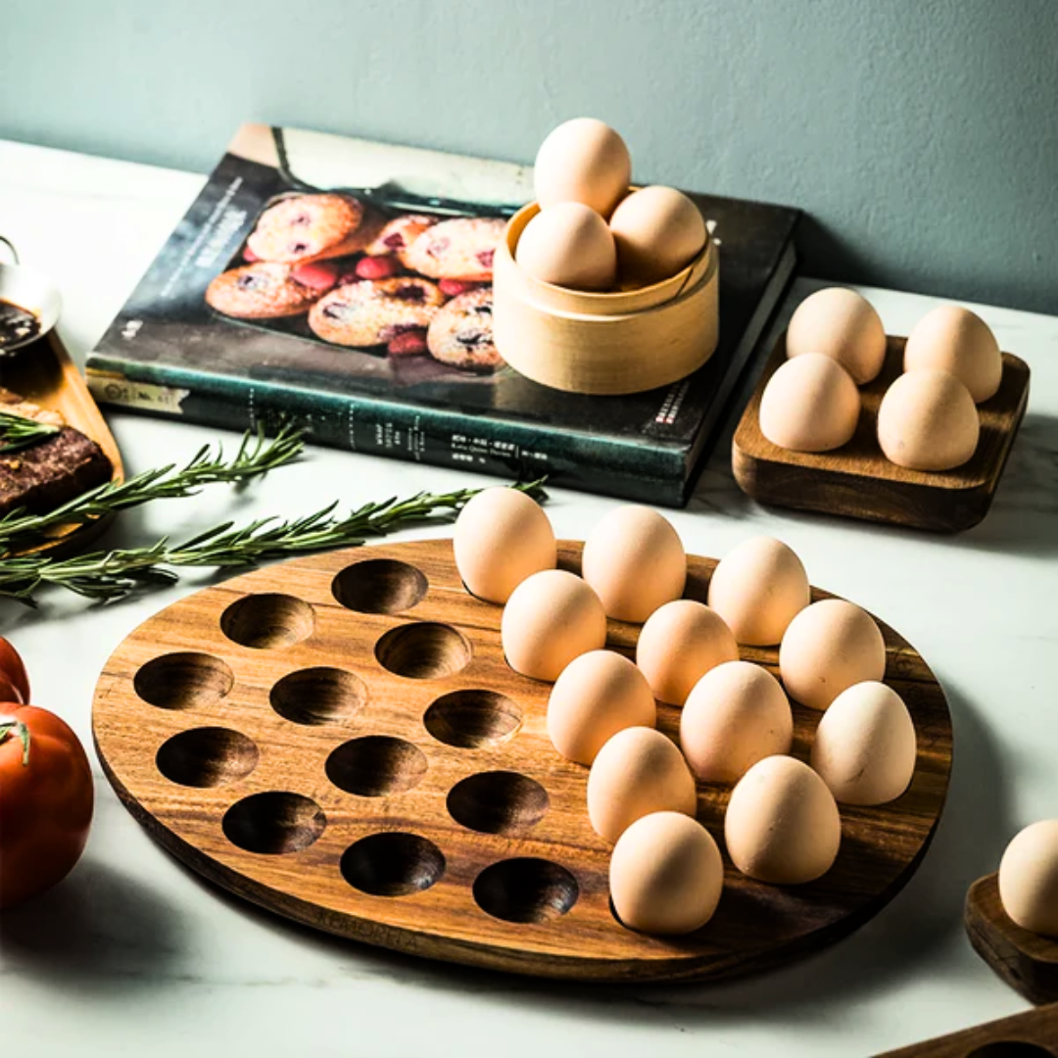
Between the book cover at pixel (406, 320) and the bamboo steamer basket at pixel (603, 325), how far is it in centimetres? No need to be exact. about 12 centimeters
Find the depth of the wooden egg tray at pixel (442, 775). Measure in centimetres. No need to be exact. about 105 centimeters
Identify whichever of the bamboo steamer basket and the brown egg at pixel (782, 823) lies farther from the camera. the bamboo steamer basket
